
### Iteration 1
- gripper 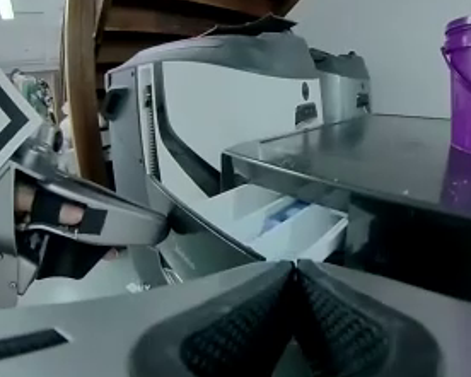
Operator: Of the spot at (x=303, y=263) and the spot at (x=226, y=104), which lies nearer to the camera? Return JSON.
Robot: {"result": "spot at (x=303, y=263)"}

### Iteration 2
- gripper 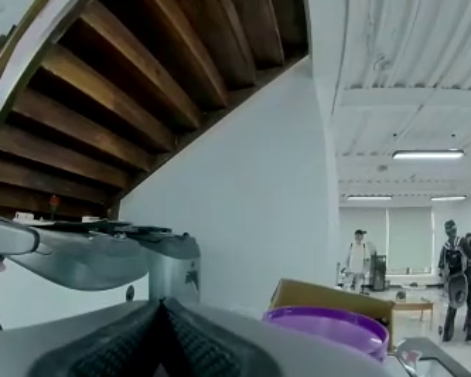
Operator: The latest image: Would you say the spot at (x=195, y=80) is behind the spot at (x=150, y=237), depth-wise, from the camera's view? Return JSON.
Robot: {"result": true}
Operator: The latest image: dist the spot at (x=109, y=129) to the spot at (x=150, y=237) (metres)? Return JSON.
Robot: {"result_m": 0.806}
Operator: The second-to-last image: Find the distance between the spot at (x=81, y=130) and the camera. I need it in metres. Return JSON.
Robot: {"result_m": 1.428}
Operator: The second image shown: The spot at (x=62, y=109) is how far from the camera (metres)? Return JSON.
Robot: {"result_m": 0.894}
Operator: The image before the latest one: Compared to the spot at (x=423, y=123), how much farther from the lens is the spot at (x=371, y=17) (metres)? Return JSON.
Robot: {"result_m": 0.717}
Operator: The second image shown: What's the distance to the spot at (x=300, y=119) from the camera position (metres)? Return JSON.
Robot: {"result_m": 1.595}
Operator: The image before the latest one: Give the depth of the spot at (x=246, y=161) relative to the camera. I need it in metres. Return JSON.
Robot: {"result_m": 0.310}
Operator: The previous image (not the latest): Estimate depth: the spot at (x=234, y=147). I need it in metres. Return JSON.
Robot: {"result_m": 0.356}
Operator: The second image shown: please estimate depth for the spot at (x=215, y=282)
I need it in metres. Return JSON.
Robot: {"result_m": 1.484}
